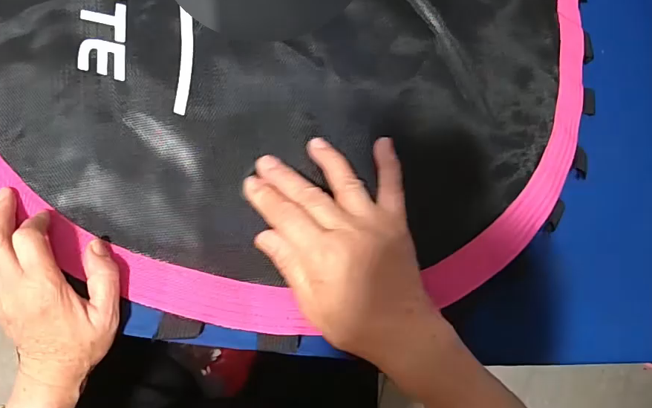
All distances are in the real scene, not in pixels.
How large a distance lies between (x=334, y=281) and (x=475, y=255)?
5.88 inches

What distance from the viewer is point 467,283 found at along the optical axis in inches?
14.91

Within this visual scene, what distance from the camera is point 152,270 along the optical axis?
336mm

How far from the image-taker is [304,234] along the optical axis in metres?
0.322

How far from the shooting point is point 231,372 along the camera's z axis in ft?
1.896

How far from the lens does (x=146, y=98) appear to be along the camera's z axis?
0.352 meters

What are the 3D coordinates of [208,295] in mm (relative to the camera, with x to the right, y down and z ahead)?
(-90, 71, 342)

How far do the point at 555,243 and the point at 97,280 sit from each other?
417 millimetres

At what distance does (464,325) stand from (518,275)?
0.071 metres

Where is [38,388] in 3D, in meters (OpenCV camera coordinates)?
(-0.214, 0.140, 0.276)

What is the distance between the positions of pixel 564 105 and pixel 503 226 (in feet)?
0.593

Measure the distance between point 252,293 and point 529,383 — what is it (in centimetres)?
127.2

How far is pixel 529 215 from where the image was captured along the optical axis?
0.407m

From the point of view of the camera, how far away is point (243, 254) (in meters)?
0.353

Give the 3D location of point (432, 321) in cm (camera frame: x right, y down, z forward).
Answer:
(7.7, 8.0, 30.7)

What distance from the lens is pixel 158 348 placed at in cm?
48.4

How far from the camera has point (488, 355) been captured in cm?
42.0
